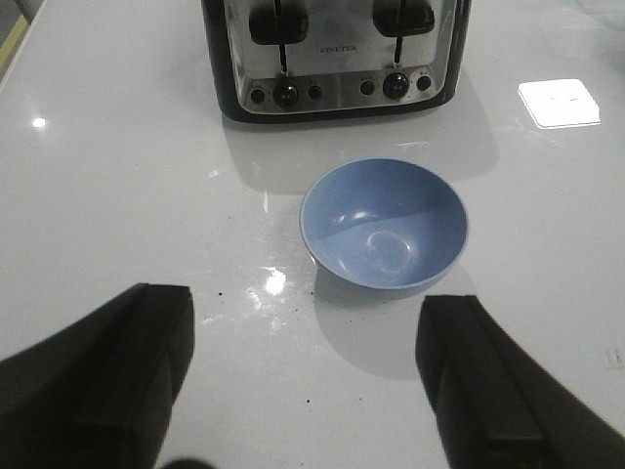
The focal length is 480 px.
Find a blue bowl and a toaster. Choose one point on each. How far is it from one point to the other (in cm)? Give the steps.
Blue bowl: at (383, 222), depth ≈ 44.0 cm
Toaster: at (291, 61), depth ≈ 48.1 cm
Gap in the image plane ≈ 18.2 cm
Depth gap = 48.1 - 44.0 = 4.1 cm
Distance = √(gap in the image plane² + depth gap²) = √(18.2² + 4.1²) = 18.7 cm
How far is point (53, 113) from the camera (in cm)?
57.6
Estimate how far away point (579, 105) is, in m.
0.550
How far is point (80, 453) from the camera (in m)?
0.074
